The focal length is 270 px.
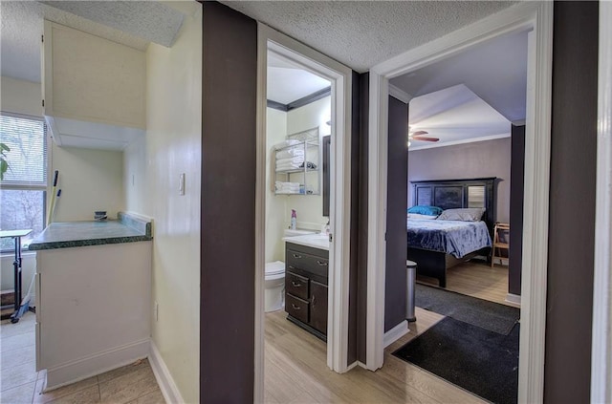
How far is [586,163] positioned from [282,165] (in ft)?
8.68

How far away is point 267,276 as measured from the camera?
2.85 m

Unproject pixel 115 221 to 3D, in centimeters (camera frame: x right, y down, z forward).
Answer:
(-218, 22, 306)

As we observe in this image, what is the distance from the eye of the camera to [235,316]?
4.59 ft

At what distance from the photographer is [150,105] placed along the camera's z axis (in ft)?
6.79

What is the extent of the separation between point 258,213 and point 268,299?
178 cm

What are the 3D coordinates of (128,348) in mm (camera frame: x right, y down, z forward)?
(-1327, 1095, 2010)

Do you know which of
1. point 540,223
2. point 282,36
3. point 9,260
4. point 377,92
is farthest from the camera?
point 9,260

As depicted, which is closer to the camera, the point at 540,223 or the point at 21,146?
the point at 540,223

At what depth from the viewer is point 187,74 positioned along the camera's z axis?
1411 mm

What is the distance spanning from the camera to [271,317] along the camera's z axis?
2.80 metres

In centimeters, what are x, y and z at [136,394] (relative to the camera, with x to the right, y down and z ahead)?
(-106, 121, 168)

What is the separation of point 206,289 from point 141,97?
1776 mm

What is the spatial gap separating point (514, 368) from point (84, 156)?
14.8 ft

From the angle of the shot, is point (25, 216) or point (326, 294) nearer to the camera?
point (326, 294)

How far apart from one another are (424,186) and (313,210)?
4338mm

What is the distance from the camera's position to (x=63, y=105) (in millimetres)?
1887

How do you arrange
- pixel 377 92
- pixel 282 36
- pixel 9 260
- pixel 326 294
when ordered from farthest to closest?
pixel 9 260 > pixel 326 294 > pixel 377 92 > pixel 282 36

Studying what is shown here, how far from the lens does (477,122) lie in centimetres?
458

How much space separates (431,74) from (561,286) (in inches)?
65.5

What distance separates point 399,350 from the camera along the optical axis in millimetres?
2232

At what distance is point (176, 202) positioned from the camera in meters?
1.56

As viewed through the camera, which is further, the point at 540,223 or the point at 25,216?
the point at 25,216
